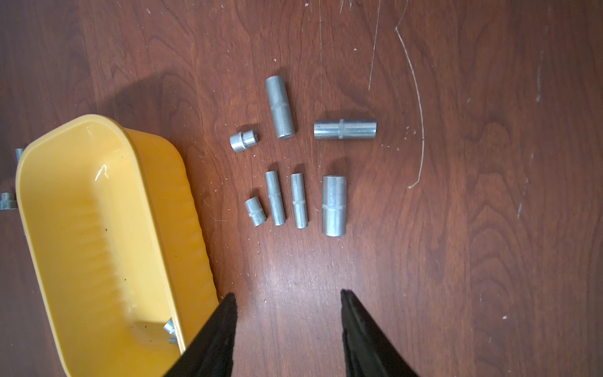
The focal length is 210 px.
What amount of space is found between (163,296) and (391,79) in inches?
12.30

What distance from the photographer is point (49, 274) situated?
0.708 feet

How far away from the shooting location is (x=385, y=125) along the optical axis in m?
0.166

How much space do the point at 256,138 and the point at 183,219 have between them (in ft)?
0.327

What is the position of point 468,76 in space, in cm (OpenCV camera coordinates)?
(12.3, -7.1, 14.8)

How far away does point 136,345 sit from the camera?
0.829 ft

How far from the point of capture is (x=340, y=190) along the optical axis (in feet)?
0.541

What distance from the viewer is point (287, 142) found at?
0.626 feet

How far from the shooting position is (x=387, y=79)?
16.2 centimetres

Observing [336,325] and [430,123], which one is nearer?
[430,123]

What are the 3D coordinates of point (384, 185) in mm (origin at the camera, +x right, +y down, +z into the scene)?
(74, 0, 171)

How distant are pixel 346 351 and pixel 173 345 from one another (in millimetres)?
248

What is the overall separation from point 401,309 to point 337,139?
14.3 cm

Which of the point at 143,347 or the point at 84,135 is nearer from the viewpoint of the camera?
the point at 84,135

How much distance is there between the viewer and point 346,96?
0.172m

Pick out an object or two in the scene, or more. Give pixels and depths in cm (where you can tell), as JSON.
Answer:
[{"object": "box", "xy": [81, 228], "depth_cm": 24.6}, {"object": "socket", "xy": [169, 326]}]

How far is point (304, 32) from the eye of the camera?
17.7cm

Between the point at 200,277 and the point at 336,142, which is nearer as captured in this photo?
the point at 336,142
